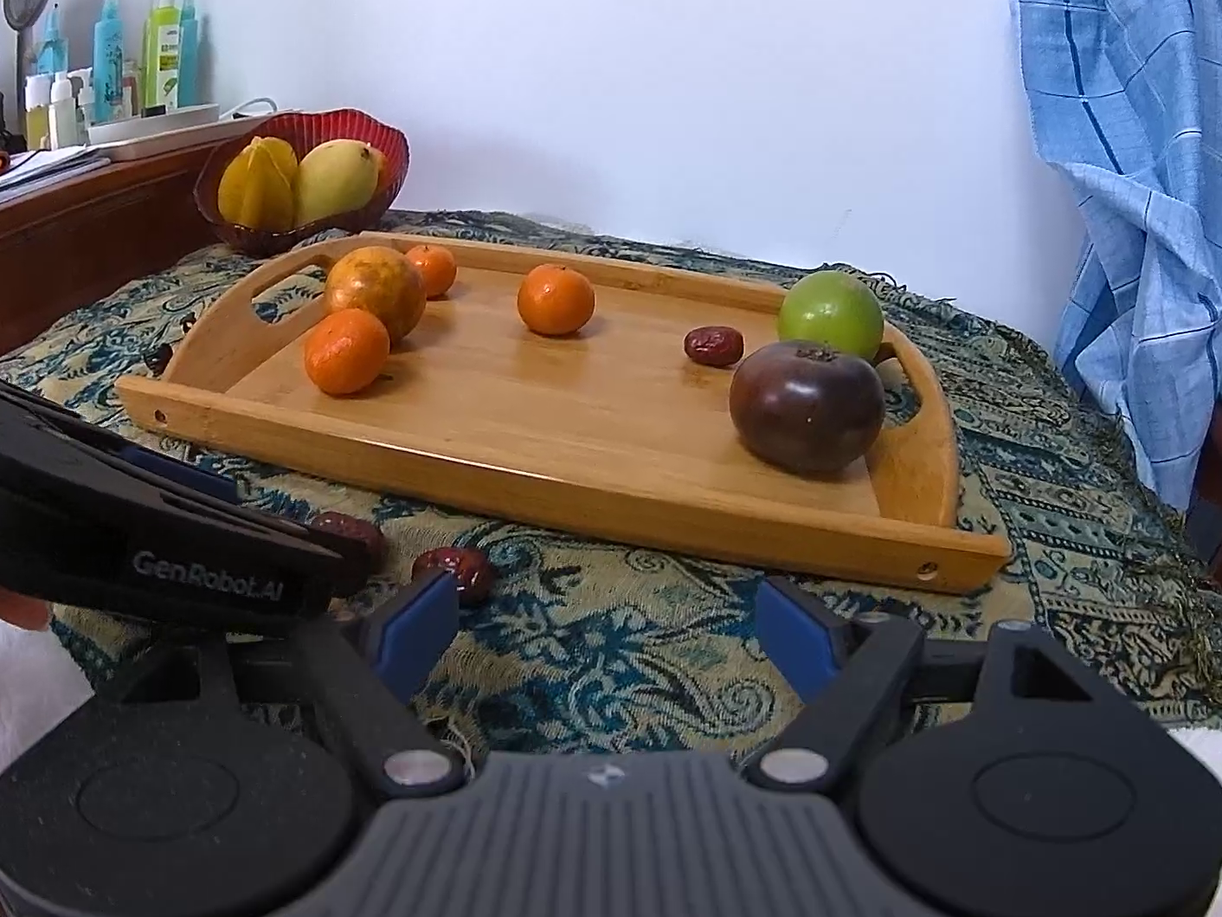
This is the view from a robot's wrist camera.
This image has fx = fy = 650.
grip width for the dark purple fruit at column 806, row 403	6 cm.
the dark purple fruit at column 806, row 403 camera depth	24 cm.
shallower of the green apple at column 830, row 306 and the wrinkled dark-red date at column 474, row 571	The wrinkled dark-red date.
true distance the dark purple fruit at column 806, row 403 to the red bowl at column 305, row 130	63 cm.
